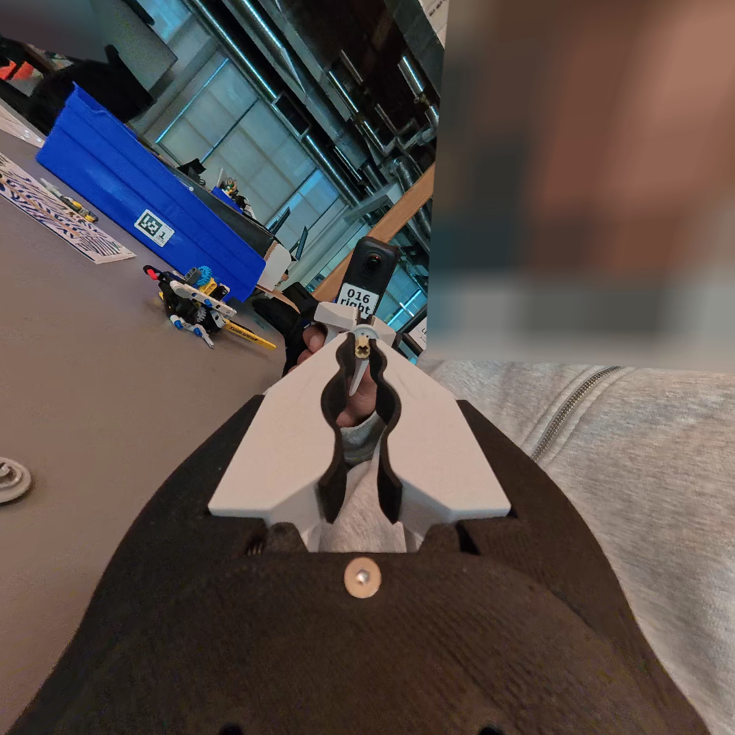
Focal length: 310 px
Tell me the distance from the viewpoint to point 219,257.
47.2 cm.
How far does point 371,277 lie from the point of view of this shot?
The depth is 31.5 cm.
What is the distance between the camera and point 415,381?
Maybe 10.2 cm.
